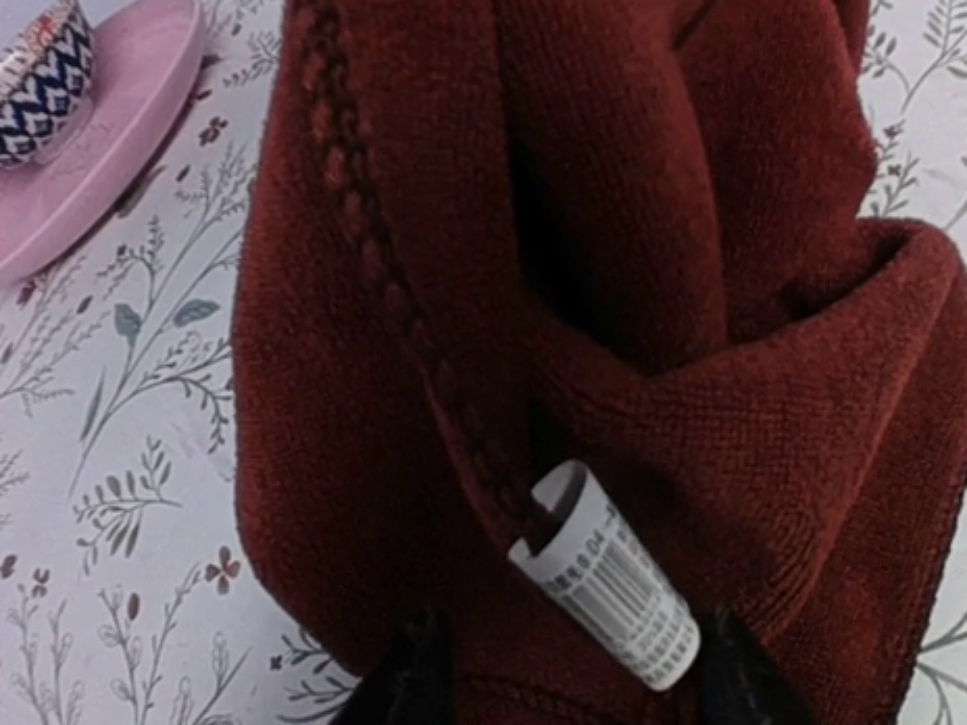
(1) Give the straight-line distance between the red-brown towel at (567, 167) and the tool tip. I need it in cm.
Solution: 6.6 cm.
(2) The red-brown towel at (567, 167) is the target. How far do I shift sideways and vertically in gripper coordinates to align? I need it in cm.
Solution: Left 0.1 cm, then up 6.3 cm.
